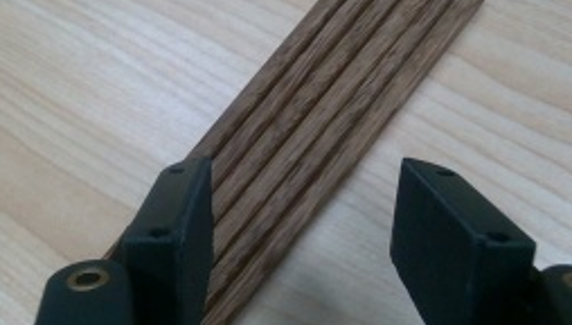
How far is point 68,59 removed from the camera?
0.16m

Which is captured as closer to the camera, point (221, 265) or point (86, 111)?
point (221, 265)

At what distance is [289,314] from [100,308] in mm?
73

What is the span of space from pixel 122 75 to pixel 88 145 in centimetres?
2.8

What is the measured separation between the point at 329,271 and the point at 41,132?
3.87 inches

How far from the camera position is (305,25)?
0.17 metres

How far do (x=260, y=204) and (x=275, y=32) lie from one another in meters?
0.07

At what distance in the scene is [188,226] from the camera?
0.249ft

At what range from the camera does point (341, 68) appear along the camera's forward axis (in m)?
0.16

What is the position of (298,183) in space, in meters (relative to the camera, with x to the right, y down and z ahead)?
(0.003, 0.006, 0.142)

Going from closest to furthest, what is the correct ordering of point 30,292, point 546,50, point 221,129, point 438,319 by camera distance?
point 438,319, point 30,292, point 221,129, point 546,50

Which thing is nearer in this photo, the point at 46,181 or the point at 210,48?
the point at 46,181

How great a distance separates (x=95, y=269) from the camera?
0.226 ft

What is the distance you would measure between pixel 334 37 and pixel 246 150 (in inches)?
2.03

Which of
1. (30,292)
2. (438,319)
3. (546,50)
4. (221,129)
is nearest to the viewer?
(438,319)

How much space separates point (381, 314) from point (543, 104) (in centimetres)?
8.8

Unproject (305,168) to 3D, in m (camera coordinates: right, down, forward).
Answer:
(0.005, 0.002, 0.144)

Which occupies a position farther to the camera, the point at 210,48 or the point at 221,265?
the point at 210,48

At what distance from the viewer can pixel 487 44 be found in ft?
0.57

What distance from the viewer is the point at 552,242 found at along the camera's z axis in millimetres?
139

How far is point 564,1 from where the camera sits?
18.4 centimetres

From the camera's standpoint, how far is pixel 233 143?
0.15 m

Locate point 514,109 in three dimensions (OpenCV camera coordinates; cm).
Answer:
(7.2, -1.7, 16.0)
